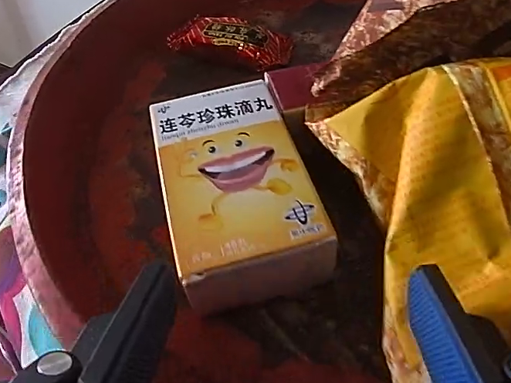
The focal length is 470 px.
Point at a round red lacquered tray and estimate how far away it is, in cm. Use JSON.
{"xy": [52, 167], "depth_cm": 18.2}
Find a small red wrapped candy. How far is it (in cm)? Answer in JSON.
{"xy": [229, 38], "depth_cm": 24.7}
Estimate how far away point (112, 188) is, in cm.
19.8
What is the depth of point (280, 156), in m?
0.168
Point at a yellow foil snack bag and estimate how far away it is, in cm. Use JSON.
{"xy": [507, 196], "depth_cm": 13.8}
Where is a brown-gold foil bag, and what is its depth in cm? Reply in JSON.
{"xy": [468, 13], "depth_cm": 15.5}
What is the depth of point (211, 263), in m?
0.138
